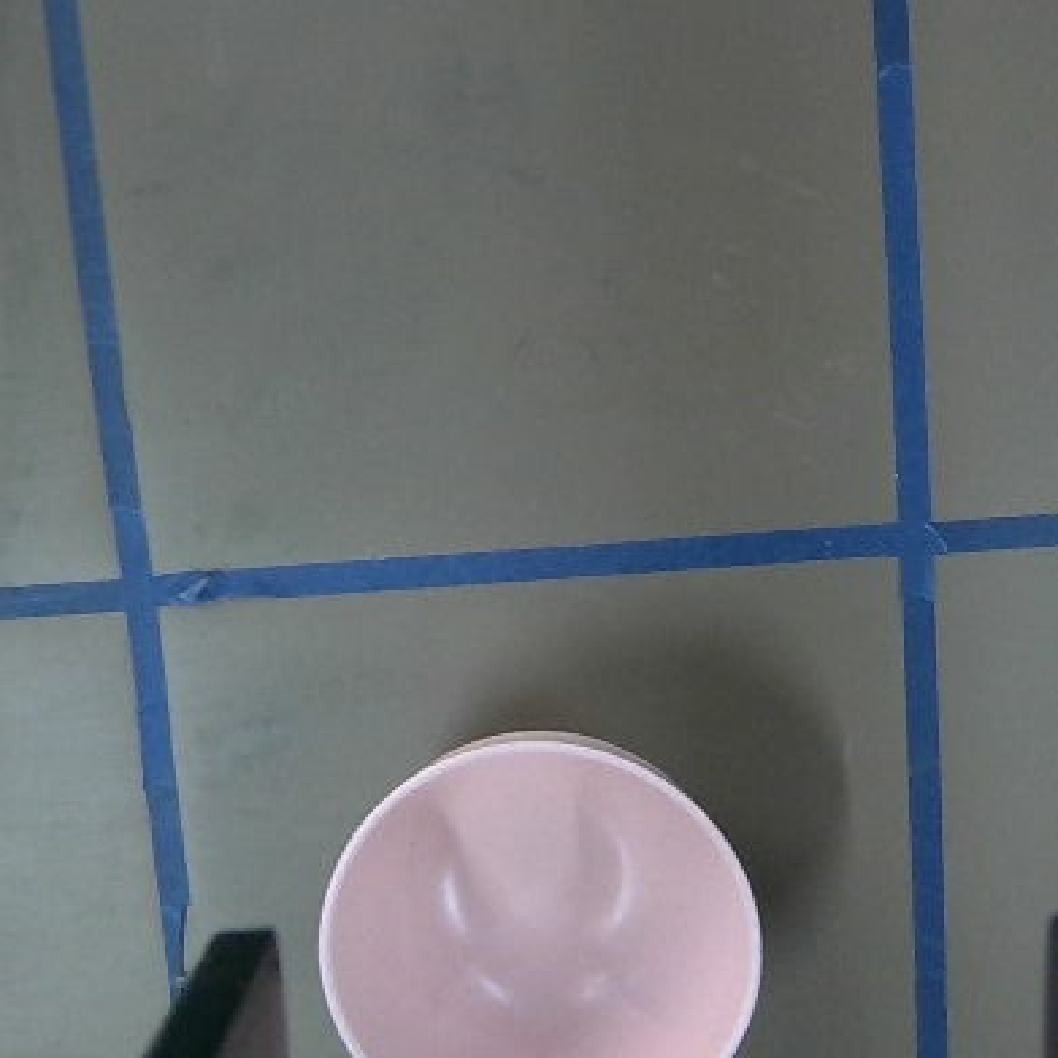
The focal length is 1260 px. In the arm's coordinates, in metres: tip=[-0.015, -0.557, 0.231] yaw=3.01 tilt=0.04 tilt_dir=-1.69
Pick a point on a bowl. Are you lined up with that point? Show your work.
Bowl: at (539, 953)
Spot straight below the gripper: (610, 641)
Error right in the image ≈ -0.023 m
Error up in the image ≈ -0.098 m
Image right, in the arm's axes = (cos(yaw), sin(yaw)) = (cos(3.01), sin(3.01)) = (-0.991, 0.131)
Image up, in the arm's axes = (-sin(yaw), cos(yaw)) = (-0.131, -0.991)
Move = error right × image right + error up × image up = -0.023 × (-0.991, 0.131) + (-0.098) × (-0.131, -0.991) = (0.036, 0.094) m
Target = tip + move = (-0.015, -0.557) + (0.036, 0.094) = (0.021, -0.463) m
Length of the move = √(0.036² + 0.094²) = 0.101 m
Lined up (within 0.02 m)? 0.101 ≥ 0.02, so no
